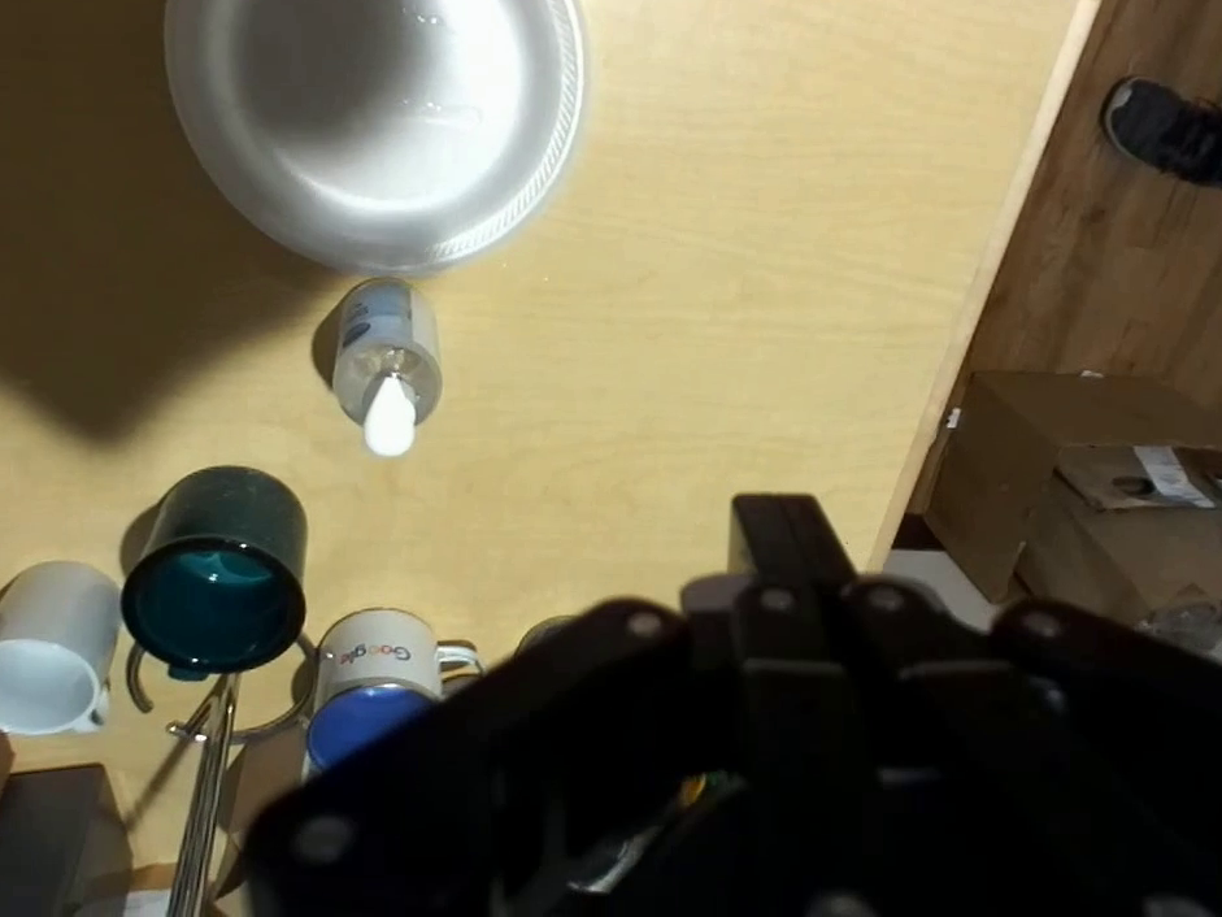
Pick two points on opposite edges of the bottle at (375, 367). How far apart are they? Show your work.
Actual span ≈ 5.6 cm
Edges: (334, 367), (439, 367)
Span in pixels = 439 − 334 = 105 px
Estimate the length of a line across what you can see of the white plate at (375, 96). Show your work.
Actual span ≈ 21.6 cm
Edges: (183, 127), (578, 127)
Span in pixels = 578 − 183 = 395 px
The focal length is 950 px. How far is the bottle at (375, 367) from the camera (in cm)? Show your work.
Distance from the camera = focal length × actual span ÷ span in pixels = 950 × 5.6 ÷ 105 = 50.7 cm
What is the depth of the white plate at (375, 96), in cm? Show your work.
Distance from the camera = focal length × actual span ÷ span in pixels = 950 × 21.6 ÷ 395 = 51.9 cm
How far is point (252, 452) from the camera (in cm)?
62.8
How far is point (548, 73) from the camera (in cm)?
54.3
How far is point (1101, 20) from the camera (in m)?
1.438
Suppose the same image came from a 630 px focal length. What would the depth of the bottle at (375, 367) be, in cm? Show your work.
Distance from the camera = focal length × actual span ÷ span in pixels = 630 × 5.6 ÷ 105 = 33.6 cm
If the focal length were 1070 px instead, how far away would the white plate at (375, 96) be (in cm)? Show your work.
Distance from the camera = focal length × actual span ÷ span in pixels = 1070 × 21.6 ÷ 395 = 58.5 cm
